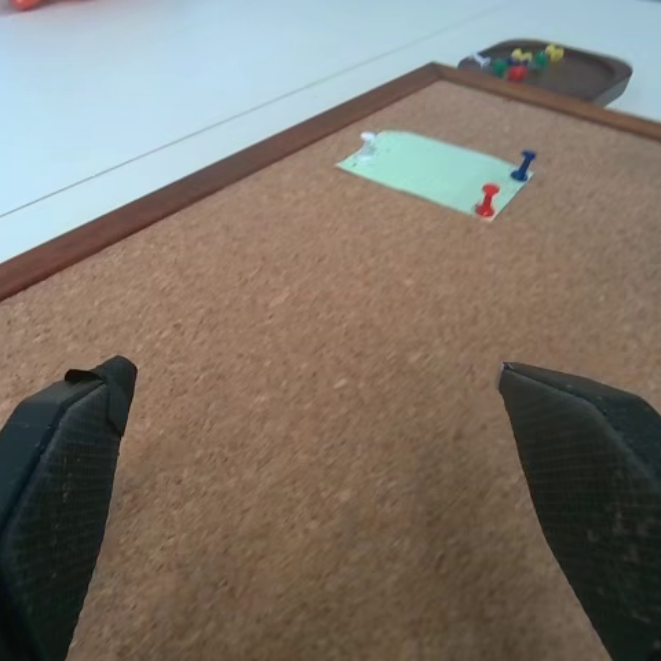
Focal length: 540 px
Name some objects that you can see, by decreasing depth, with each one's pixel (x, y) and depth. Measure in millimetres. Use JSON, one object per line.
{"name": "dark brown tray", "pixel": [587, 76], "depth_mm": 334}
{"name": "white push pin", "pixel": [368, 150], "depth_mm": 261}
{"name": "green paper note", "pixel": [439, 172], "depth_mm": 244}
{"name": "red push pin", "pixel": [485, 208], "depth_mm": 217}

